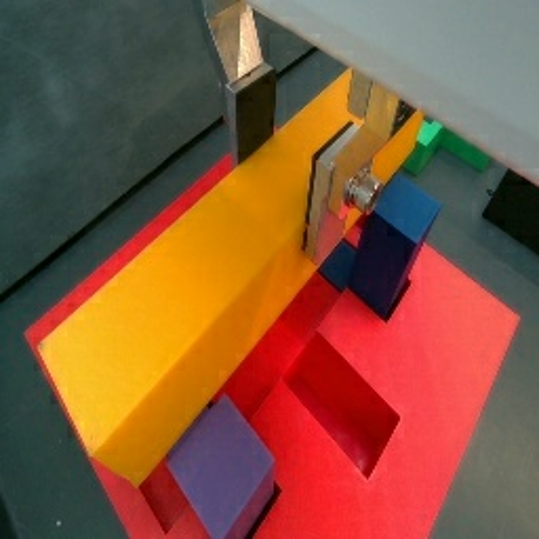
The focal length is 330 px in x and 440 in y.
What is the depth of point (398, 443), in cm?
18.0
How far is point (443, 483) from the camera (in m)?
0.171
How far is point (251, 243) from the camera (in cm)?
12.2
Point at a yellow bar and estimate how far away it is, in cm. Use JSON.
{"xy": [133, 365], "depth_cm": 9.9}
